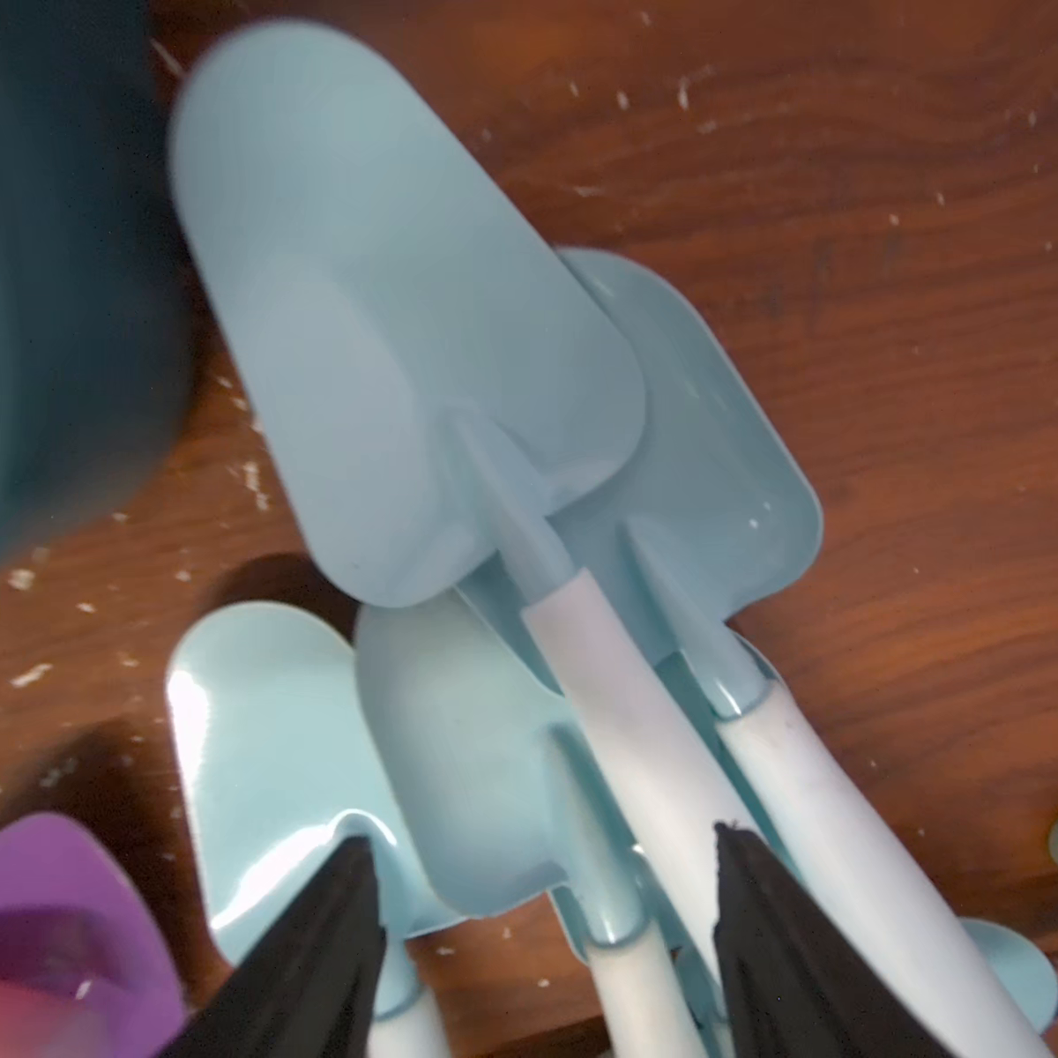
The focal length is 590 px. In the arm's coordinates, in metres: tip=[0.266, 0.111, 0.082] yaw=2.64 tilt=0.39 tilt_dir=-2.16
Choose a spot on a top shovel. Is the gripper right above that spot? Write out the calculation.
Top shovel: pixel (406, 368)
Where the gripper would land: (526, 762)
Error right in the image: about -0.026 m
Error up in the image: about 0.081 m
Image right, in the arm's axes = (cos(yaw), sin(yaw)) = (cos(2.64), sin(2.64)) = (-0.877, 0.481)
Image up, in the arm's axes = (-sin(yaw), cos(yaw)) = (-0.481, -0.877)
Move = error right * image right + error up * image up = -0.026 * (-0.877, 0.481) + 0.081 * (-0.481, -0.877) = (-0.016, -0.084) m
New position = tip + move = (0.266, 0.111) + (-0.016, -0.084) = (0.250, 0.027) m
Length of the move = sqrt((-0.016)^2 + (-0.084)^2) = 0.086 m
Lined up (within 0.02 m)? 0.086 >= 0.02, so no
